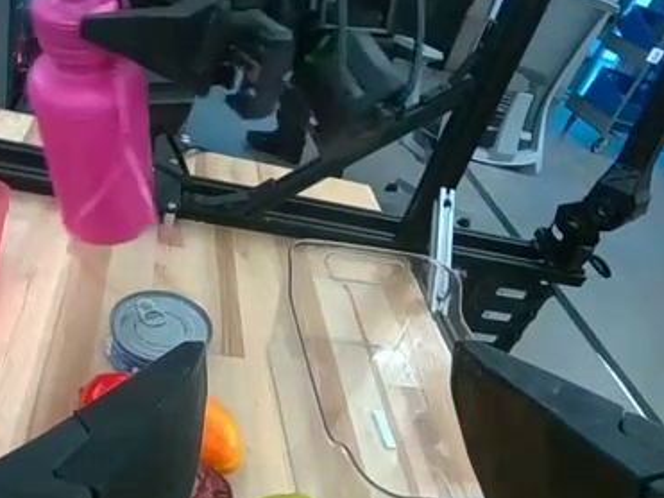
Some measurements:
What distance separates the surface at (435, 341) from the camera? -> 64.0 cm
how far is the surface at (561, 49) from the surface at (126, 210) in real life -> 230.5 cm
Need the camera-distance difference: the surface at (561, 49) minus the surface at (197, 278). -> 173.3 cm
Is the distance from the camera to the surface at (544, 201) smaller than the distance from the camera to the surface at (126, 210)? -> No
Say how far the surface at (51, 402) is from the surface at (544, 201). -> 327.8 cm
